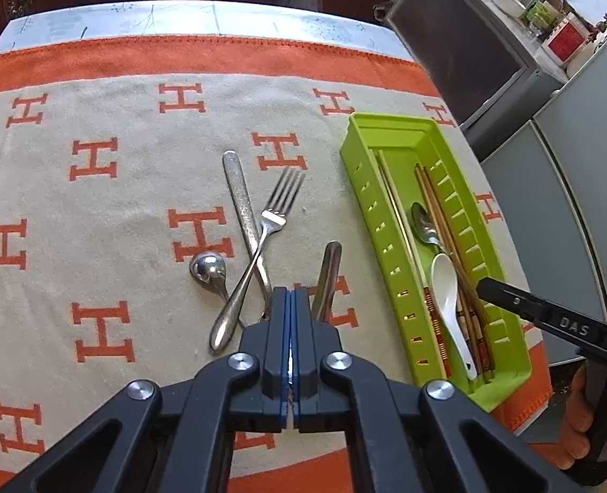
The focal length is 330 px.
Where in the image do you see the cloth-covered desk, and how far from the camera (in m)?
[50,202], 0.212 m

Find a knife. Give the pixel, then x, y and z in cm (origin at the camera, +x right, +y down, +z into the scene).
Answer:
(240,202), at (-5.2, -3.6, 26.8)

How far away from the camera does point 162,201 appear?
24.8cm

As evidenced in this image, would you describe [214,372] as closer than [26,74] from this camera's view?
Yes

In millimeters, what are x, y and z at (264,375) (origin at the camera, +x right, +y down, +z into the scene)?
(-10, 34, 81)

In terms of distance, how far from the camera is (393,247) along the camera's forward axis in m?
0.267

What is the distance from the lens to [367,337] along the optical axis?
0.266 metres

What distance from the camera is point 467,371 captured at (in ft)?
0.885

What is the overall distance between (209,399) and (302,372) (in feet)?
0.080

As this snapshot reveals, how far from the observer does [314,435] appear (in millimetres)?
222

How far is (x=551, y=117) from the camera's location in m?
0.538

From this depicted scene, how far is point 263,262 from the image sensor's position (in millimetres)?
259

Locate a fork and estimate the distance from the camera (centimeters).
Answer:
(273, 220), 27.6 centimeters

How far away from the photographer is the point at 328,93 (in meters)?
0.357

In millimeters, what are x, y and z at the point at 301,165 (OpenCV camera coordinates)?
(-2, -76, 305)

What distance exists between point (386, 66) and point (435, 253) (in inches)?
11.49

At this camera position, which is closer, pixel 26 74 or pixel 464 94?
pixel 26 74

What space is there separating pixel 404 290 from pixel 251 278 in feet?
0.409

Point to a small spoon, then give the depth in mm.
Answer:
(207, 270), 242 mm

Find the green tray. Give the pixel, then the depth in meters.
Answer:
(367, 213), 0.297 meters

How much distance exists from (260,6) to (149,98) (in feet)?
0.870

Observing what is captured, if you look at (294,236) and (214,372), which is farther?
(294,236)
